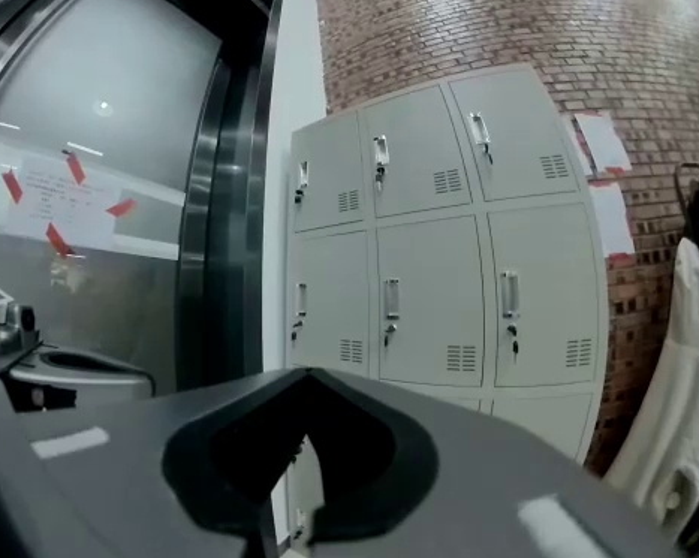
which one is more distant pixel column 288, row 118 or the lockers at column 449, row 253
pixel column 288, row 118

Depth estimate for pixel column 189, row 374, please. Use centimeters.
roughly 60.0 cm

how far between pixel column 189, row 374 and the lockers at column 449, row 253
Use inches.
roughly 33.4 in

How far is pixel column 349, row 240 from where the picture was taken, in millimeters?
roughly 659 mm

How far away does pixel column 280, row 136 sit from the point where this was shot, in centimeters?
roughly 79.4 cm

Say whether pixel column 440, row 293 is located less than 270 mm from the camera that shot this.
no

